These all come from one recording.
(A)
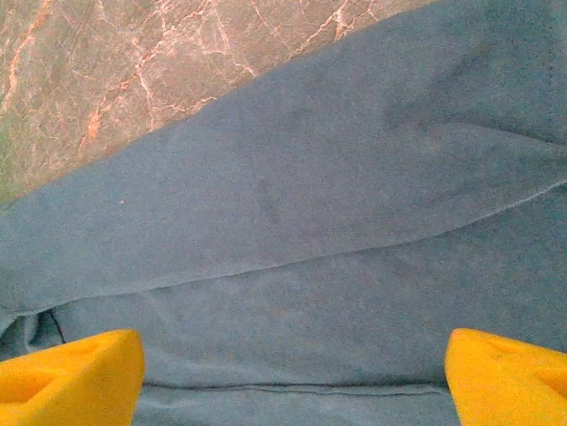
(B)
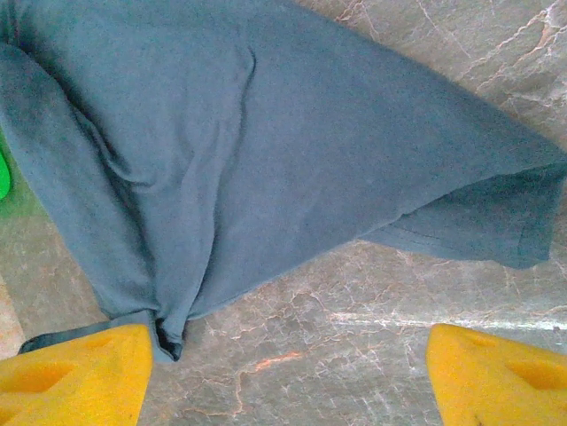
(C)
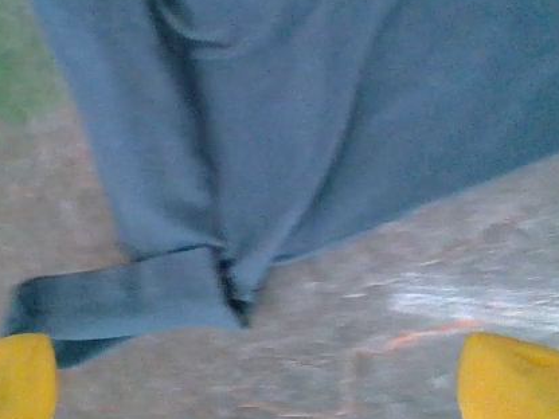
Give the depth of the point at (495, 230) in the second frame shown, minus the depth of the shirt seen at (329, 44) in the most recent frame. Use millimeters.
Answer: -77
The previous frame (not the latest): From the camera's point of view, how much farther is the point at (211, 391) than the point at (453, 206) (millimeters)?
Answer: 158
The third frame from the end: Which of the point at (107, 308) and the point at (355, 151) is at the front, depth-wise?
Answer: point at (355, 151)
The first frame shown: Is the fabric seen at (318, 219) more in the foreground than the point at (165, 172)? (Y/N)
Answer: Y
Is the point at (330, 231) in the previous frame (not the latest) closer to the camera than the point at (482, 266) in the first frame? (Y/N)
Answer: N
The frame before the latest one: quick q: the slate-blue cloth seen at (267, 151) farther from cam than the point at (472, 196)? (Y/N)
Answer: Y
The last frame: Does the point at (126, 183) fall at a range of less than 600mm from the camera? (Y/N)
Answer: Y
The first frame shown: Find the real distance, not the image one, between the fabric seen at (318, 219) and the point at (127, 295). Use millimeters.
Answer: 167
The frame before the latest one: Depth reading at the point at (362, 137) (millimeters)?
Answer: 188
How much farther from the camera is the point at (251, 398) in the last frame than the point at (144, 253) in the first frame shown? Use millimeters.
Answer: 104
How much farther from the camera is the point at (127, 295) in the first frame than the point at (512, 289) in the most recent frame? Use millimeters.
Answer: 49
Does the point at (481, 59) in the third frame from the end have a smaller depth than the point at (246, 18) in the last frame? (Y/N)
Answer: Y
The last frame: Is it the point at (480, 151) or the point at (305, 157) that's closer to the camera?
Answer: point at (480, 151)
